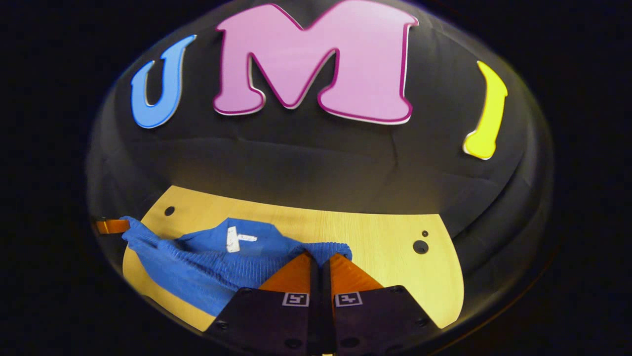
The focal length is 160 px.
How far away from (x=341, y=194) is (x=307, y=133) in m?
0.20

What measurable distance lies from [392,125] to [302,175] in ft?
0.73

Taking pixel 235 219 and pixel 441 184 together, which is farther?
pixel 235 219

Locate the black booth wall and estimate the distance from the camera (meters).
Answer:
(306, 163), 0.324 meters

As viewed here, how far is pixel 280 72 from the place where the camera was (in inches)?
7.20

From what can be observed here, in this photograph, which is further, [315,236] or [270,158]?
[315,236]

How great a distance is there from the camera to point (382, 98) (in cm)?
19.2

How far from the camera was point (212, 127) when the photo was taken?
273 mm

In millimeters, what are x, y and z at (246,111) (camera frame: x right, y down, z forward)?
(-129, -147, 241)

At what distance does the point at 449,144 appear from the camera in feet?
0.77

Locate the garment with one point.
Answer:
[207, 264]

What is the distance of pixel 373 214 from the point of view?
0.45m

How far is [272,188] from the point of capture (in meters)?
0.40

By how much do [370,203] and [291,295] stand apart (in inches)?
14.91

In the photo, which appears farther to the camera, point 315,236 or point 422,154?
point 315,236

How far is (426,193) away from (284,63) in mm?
463

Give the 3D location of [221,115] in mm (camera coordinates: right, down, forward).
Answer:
(-193, -152, 250)

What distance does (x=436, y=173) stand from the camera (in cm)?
30.0

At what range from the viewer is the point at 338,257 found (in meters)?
0.12
